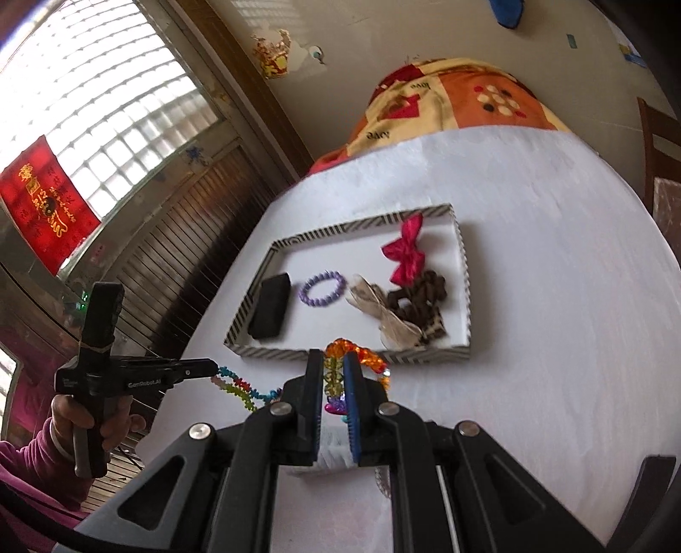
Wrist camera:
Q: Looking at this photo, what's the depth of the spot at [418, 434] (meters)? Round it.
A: Approximately 0.06 meters.
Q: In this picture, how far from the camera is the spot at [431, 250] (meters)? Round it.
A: Looks like 0.34 meters.
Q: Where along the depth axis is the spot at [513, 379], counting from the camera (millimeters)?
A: About 195 millimeters.
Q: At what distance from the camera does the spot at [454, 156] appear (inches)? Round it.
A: Roughly 15 inches.
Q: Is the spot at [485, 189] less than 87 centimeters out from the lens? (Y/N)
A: Y
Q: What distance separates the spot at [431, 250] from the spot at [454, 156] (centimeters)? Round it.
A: About 21 centimeters.
